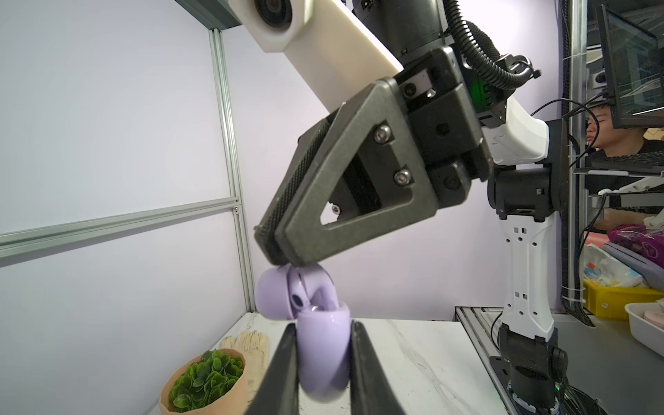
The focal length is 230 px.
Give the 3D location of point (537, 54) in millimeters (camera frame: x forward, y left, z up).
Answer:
(618, -562, 371)

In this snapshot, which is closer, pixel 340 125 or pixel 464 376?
pixel 340 125

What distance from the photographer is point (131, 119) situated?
524 millimetres

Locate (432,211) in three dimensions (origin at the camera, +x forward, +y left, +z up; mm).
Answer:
(116, -53, -3)

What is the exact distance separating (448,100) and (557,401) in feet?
1.887

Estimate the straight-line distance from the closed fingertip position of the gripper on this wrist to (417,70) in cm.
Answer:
12.0

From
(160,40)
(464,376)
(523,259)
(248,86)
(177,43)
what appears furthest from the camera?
(248,86)

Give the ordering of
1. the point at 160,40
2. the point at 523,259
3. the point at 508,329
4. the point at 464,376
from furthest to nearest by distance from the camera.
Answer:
the point at 160,40
the point at 464,376
the point at 508,329
the point at 523,259

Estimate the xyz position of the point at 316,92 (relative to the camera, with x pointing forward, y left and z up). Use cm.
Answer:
(13.7, 0.5, 6.1)

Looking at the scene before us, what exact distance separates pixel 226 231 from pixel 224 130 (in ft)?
1.086

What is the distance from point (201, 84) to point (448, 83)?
0.835m

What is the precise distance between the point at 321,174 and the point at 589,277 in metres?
0.953

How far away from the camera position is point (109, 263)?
467 millimetres

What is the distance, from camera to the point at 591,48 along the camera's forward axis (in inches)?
22.74

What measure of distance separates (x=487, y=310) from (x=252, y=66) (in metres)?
1.055

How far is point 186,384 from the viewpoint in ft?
1.352

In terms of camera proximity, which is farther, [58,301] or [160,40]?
[160,40]

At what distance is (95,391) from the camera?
1.416 feet

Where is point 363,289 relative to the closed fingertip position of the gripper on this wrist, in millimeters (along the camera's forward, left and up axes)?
(718, -132, -226)

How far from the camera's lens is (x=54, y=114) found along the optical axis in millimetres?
400

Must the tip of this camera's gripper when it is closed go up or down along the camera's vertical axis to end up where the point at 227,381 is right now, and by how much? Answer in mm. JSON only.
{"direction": "down", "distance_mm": 241}

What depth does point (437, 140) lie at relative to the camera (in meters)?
0.117

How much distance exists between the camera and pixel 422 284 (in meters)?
0.767

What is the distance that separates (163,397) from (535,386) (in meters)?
0.628

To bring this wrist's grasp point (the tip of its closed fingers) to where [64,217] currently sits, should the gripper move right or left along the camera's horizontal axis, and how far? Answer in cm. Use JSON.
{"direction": "left", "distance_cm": 45.3}

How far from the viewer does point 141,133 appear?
0.544 meters

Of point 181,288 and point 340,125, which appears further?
point 181,288
